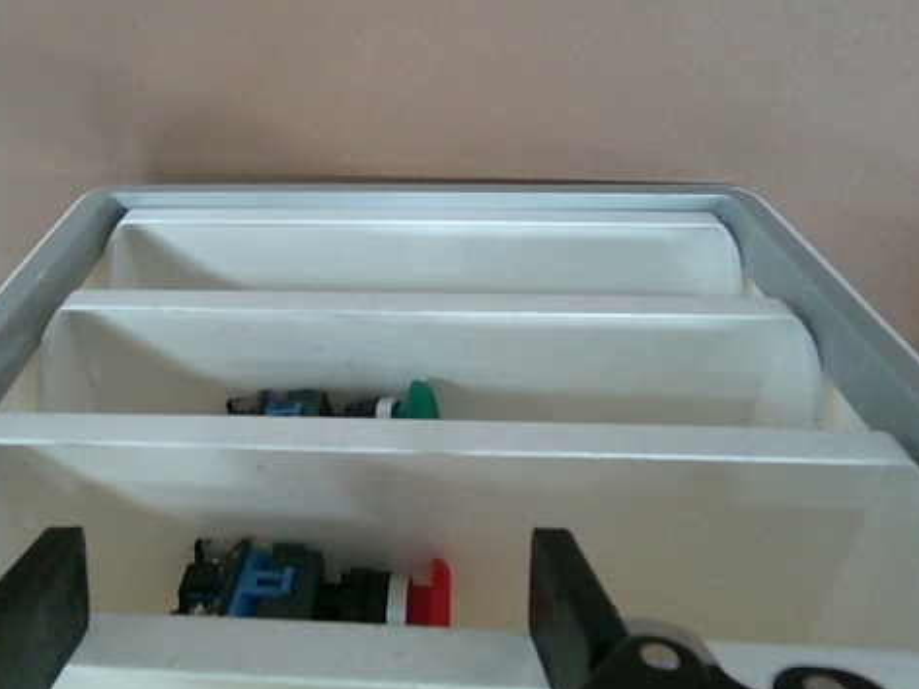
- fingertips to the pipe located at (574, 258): Can't see any pipe
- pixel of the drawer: (312, 658)
